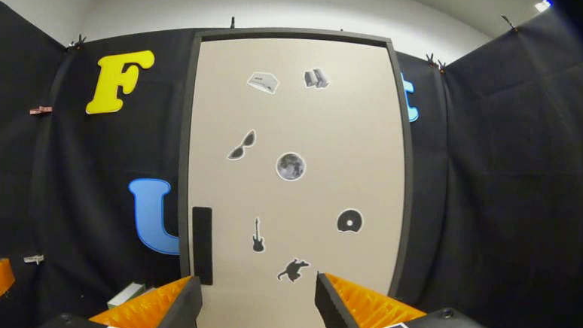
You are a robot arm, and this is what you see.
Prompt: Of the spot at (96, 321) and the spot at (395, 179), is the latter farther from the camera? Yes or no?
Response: Yes.

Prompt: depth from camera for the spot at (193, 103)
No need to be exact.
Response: Approximately 0.38 m.

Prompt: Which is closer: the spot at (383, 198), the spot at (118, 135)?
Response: The spot at (383, 198).

